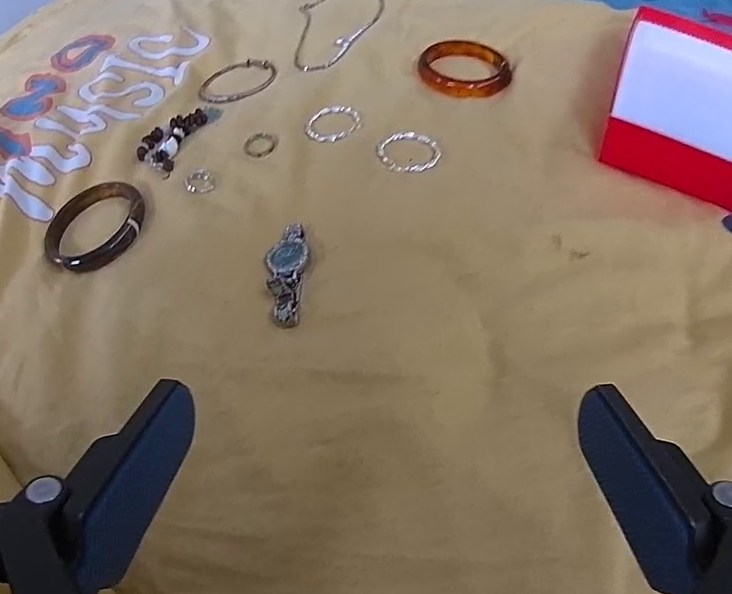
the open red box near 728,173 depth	23.6 cm.
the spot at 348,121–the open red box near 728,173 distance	25.6 cm.
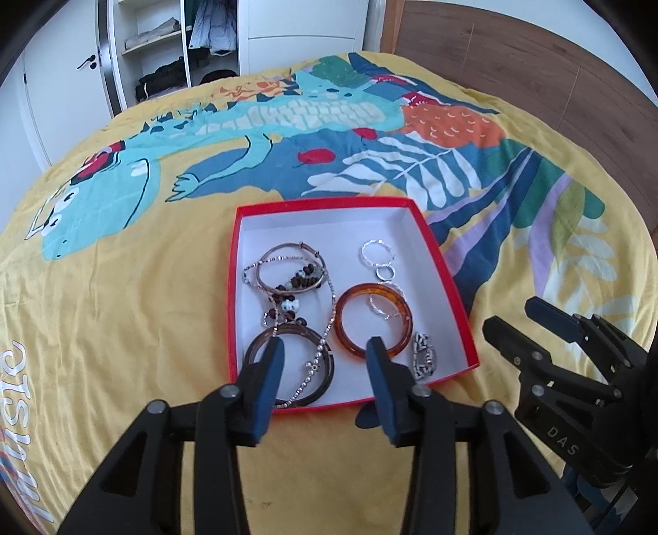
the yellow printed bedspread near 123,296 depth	22.3 cm.
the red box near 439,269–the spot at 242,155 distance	35.1 cm.
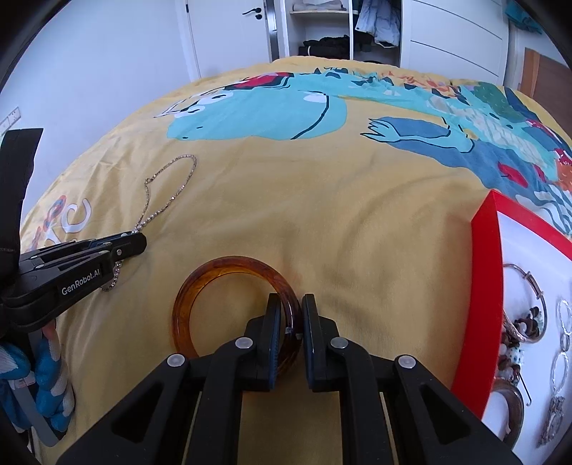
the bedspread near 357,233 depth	14.2 cm.
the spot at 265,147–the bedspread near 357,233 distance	14.0 cm.
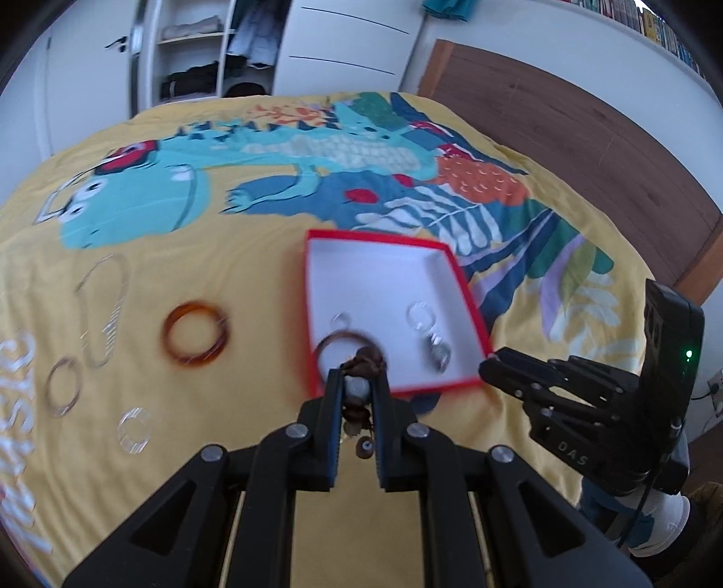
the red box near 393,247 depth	37.7 cm.
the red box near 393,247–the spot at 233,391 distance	27.2 cm.
